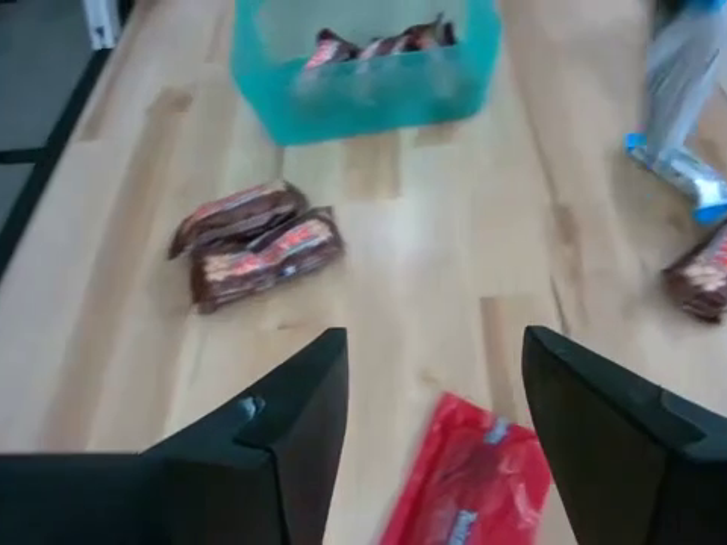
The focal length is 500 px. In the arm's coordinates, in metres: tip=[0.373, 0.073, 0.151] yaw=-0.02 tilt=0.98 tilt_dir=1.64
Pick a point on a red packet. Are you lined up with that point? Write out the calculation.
Red packet: pixel (473, 485)
Going straight down, the gripper lands at: (468, 492)
Error right in the image ≈ 0.003 m
Error up in the image ≈ 0.003 m
Image right, in the arm's axes = (cos(yaw), sin(yaw)) = (cos(-0.02), sin(-0.02)) = (1.000, -0.020)
Image up, in the arm's axes = (-sin(yaw), cos(yaw)) = (0.020, 1.000)
Move = error right × image right + error up × image up = 0.003 × (1.000, -0.020) + 0.003 × (0.020, 1.000) = (0.003, 0.003) m
Goal = tip + move = (0.373, 0.073) + (0.003, 0.003) = (0.376, 0.076) m
Length of the move = √(0.003² + 0.003²) = 0.004 m
Lined up (within 0.02 m)? 0.004 < 0.02, so yes
